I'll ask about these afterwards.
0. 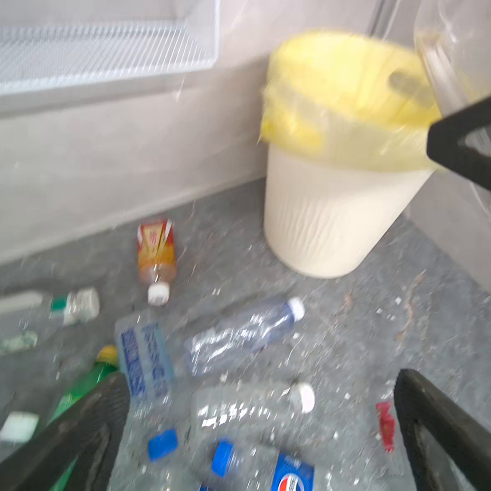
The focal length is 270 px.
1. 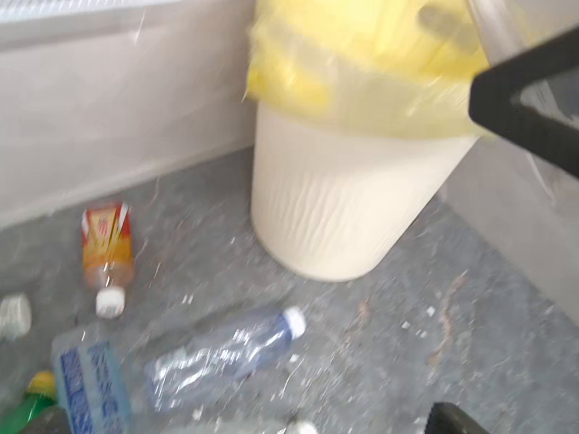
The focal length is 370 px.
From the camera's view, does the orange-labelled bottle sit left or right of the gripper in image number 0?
Left.
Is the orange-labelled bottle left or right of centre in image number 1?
Left.
